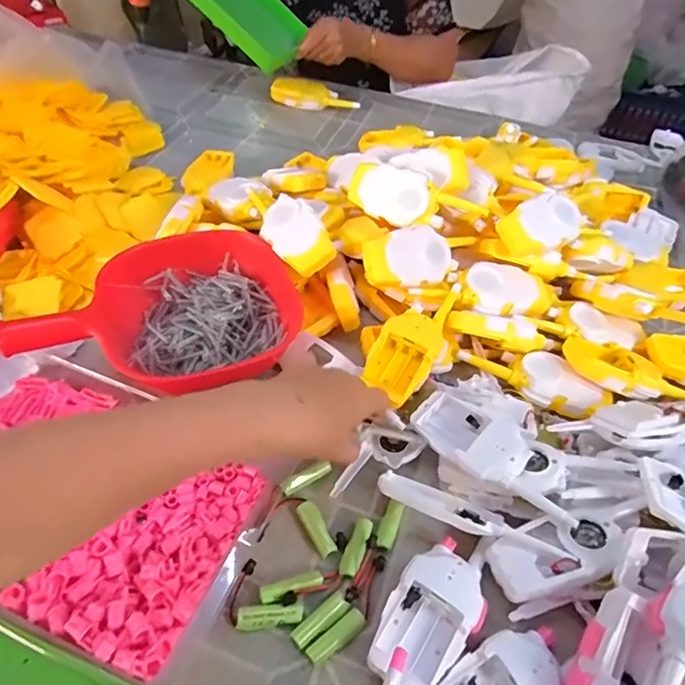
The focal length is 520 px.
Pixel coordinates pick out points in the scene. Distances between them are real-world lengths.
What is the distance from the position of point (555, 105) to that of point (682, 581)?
3.179 ft

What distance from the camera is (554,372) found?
0.561 metres

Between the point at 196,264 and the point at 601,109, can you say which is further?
the point at 601,109

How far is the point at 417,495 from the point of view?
0.454 m

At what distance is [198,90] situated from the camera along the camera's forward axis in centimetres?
102.2

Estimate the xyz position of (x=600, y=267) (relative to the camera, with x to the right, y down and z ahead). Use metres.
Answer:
(0.331, -0.097, 0.666)

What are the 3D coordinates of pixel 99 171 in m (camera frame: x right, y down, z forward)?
(-0.370, -0.261, 0.791)

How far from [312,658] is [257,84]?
3.440 ft

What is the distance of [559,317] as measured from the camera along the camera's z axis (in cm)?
62.0

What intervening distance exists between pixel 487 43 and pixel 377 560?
2.185 meters

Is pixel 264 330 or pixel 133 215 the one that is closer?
pixel 264 330

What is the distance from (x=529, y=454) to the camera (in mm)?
461

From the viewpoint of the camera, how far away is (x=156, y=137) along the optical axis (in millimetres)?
874

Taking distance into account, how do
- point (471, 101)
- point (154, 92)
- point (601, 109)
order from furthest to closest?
1. point (601, 109)
2. point (471, 101)
3. point (154, 92)

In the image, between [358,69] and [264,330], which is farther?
[358,69]

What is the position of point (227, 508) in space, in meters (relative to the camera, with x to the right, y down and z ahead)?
(-0.101, 0.146, 0.458)

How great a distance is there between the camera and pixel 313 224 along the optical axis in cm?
58.5

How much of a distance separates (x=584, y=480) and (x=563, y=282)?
315mm

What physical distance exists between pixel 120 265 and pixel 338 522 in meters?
0.366

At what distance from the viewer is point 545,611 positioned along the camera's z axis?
0.415 metres

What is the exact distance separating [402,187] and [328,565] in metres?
0.412

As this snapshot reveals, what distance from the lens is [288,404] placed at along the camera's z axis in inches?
14.75

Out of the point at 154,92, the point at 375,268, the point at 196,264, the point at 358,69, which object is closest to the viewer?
the point at 375,268
